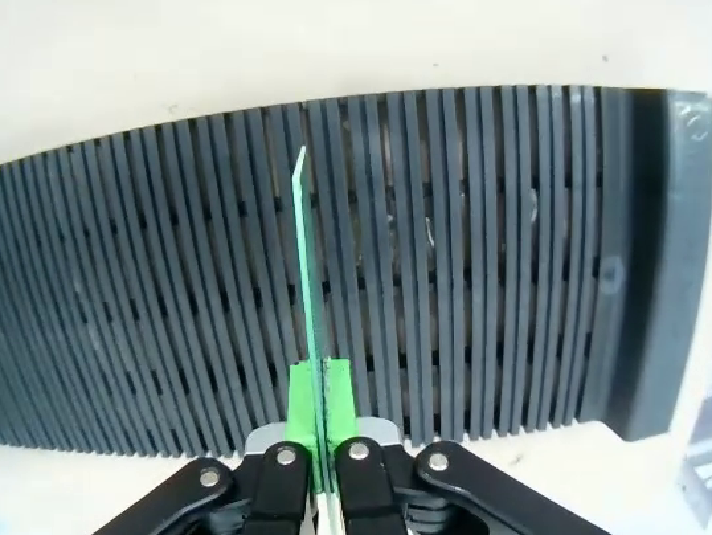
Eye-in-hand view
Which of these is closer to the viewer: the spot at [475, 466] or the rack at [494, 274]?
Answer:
The spot at [475, 466].
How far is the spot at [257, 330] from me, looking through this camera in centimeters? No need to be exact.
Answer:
22 centimetres.
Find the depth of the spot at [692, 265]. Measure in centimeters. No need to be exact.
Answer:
18 centimetres.
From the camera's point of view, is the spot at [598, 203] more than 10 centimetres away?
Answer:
Yes.
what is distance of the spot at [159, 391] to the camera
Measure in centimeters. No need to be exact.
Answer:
24 centimetres.
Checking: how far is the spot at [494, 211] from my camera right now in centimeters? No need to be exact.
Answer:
20 centimetres.
